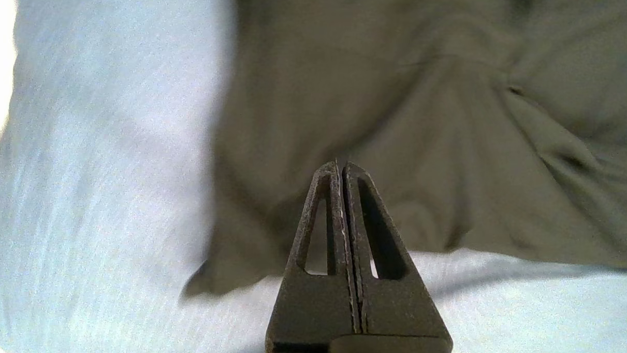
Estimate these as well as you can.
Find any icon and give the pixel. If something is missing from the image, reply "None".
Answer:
None
does the camera sit more than 18 inches from the spot at <280, 233>
Reply YES or NO.
Answer:
NO
If I'm looking through this camera, how far away is the wrinkled cloth at <393, 122>? Answer in inches. Just the number. If something is missing from the image, reply "None".
Answer:
8.2
Is the spot at <526, 333> out past 20 inches from the camera? Reply YES or NO.
Answer:
NO
